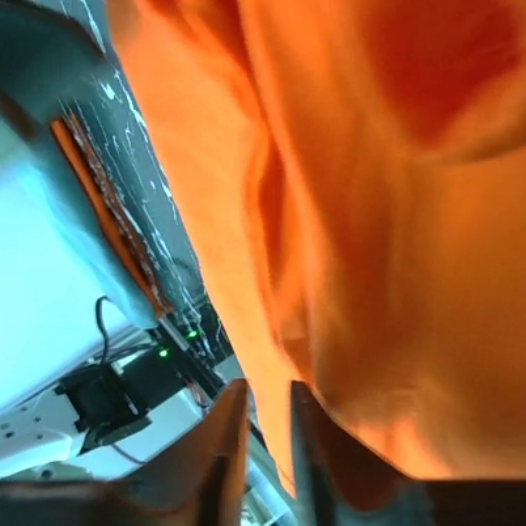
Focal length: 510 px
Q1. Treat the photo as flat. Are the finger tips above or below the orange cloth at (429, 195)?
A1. Below.

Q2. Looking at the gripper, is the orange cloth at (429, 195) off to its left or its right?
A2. Right.

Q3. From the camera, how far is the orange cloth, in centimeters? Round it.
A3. 8 centimeters.

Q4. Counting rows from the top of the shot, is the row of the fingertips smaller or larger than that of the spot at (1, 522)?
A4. Smaller.

